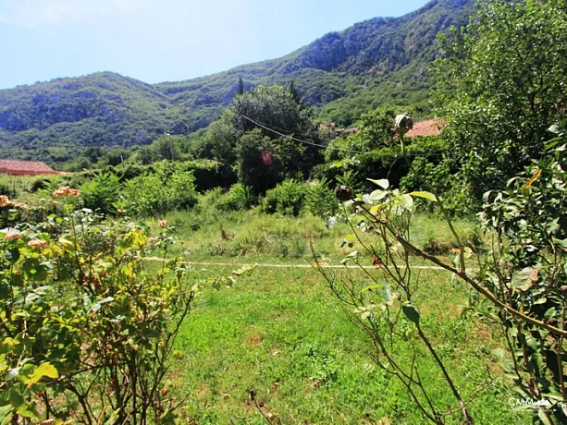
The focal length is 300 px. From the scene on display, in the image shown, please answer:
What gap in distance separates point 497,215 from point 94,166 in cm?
3942

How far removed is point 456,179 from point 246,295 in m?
5.25

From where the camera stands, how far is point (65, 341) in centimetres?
106

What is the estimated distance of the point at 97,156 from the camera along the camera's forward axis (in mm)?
54606

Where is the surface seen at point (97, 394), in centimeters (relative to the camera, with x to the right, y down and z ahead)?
(-164, 162, 267)

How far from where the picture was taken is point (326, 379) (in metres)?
2.70

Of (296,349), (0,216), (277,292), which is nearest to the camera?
(0,216)

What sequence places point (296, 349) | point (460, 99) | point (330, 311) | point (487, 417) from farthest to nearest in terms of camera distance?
point (460, 99)
point (330, 311)
point (296, 349)
point (487, 417)

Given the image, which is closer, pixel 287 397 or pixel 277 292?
pixel 287 397

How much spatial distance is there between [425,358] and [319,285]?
92.6 inches

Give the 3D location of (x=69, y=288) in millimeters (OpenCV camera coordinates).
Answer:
(-1079, 385, 1523)

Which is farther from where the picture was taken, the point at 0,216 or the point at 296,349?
the point at 296,349

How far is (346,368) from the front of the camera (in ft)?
9.26

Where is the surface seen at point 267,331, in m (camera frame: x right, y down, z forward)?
(-0.19, 1.44, 3.64)

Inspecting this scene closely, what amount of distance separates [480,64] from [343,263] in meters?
7.00

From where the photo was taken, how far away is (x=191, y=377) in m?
2.86

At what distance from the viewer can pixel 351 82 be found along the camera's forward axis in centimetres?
7774

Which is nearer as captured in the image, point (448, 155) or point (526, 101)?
point (526, 101)

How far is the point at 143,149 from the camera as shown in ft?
158

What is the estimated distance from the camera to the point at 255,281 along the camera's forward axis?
18.3ft

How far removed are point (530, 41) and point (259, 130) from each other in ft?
48.7

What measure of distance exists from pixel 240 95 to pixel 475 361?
28225mm

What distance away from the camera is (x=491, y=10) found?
6197 millimetres
